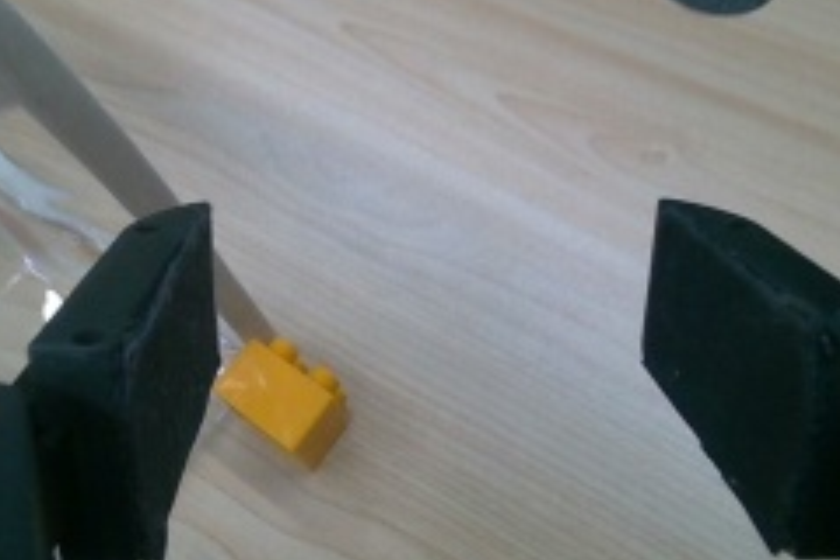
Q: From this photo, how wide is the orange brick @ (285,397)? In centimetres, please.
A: Maybe 2.3 cm.
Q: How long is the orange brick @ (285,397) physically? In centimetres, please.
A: Estimated 3.8 cm.
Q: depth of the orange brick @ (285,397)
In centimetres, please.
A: The depth is 21.6 cm.
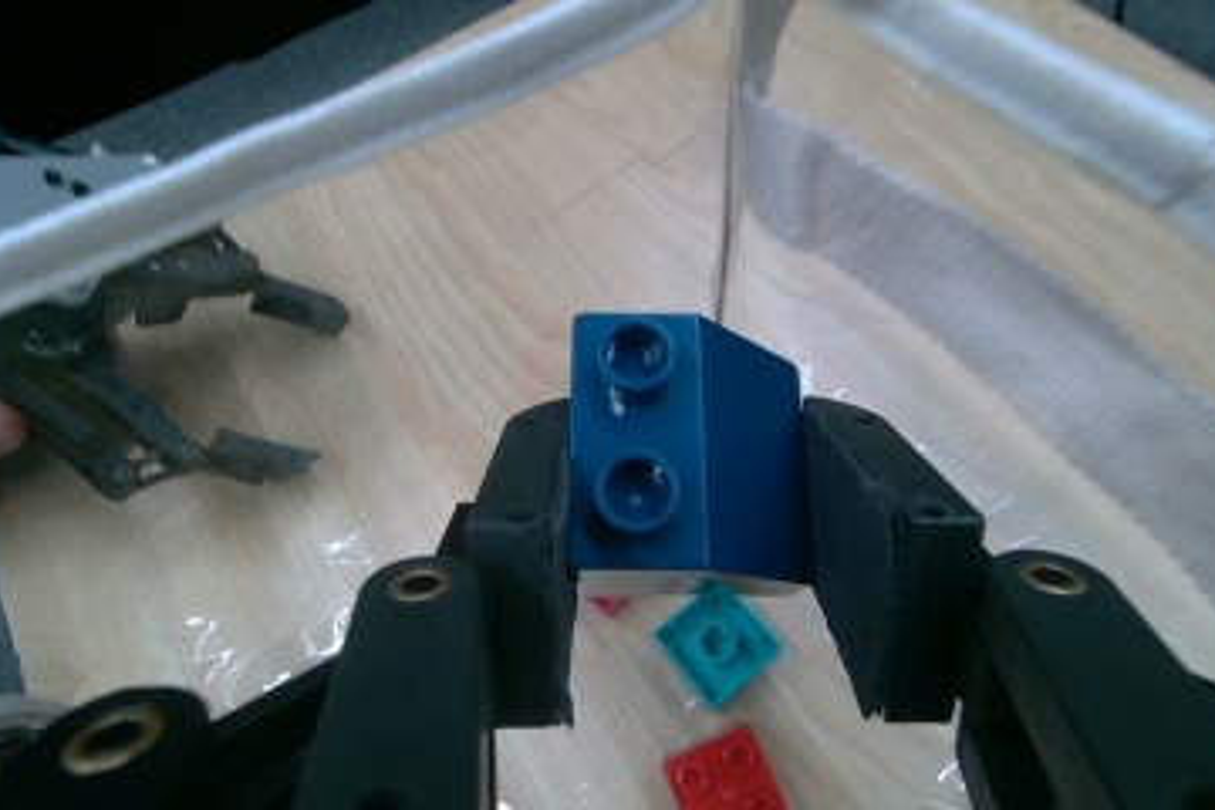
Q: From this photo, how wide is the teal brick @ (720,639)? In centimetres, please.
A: Maybe 3.3 cm.
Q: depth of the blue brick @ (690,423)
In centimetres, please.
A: The depth is 9.1 cm.
